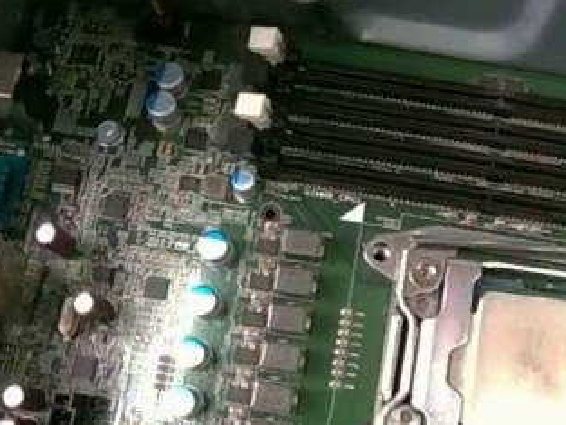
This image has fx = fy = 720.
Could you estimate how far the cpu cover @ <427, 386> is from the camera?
It's about 179 mm away.

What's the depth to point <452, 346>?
Approximately 181 mm.

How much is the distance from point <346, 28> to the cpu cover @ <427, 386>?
approx 108 mm

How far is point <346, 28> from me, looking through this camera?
That's 216 mm.

